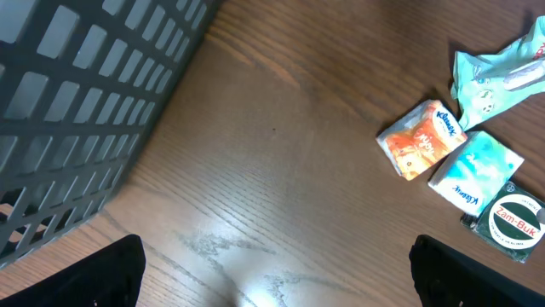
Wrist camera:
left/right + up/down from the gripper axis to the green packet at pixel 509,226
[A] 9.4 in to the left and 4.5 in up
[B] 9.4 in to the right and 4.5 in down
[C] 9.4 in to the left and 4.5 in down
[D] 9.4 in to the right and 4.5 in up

[B] 9.4 in to the right and 4.5 in down

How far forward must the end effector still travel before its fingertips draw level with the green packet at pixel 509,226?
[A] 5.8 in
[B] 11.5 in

[A] 5.8 in

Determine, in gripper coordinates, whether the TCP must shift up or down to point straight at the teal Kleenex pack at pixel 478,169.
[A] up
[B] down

[B] down

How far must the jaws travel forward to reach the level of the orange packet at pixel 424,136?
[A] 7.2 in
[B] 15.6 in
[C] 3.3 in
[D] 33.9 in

[A] 7.2 in

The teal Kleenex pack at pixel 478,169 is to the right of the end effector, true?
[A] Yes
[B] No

[A] Yes

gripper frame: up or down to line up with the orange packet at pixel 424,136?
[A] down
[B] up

[A] down

